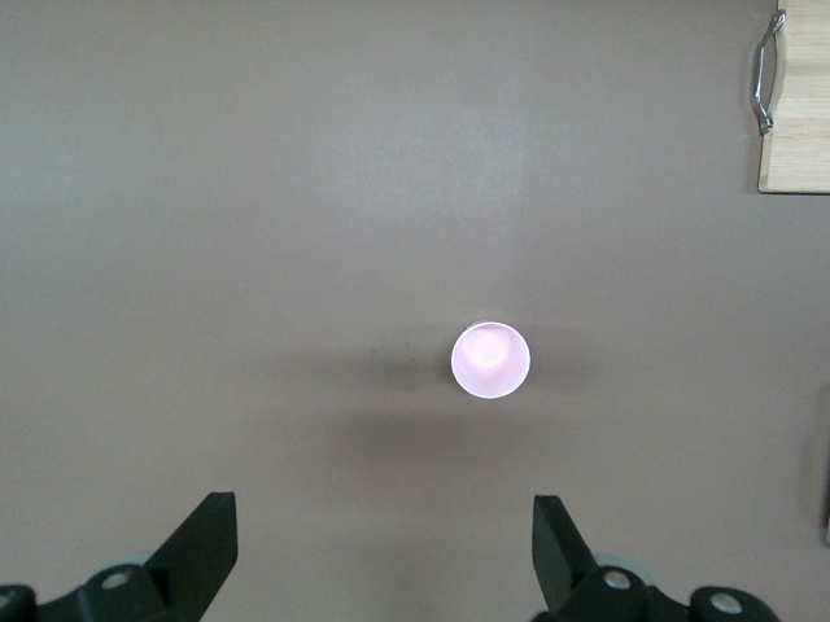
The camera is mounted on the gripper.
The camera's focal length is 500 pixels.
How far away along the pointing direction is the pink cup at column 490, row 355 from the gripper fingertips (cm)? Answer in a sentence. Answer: The forward distance from the fingertips along the gripper's pointing direction to the pink cup at column 490, row 355 is 39.0 centimeters.
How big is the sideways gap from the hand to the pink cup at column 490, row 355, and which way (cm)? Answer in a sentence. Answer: To be in line with the pink cup at column 490, row 355, the fingertips should slide 8.9 centimeters to the right.
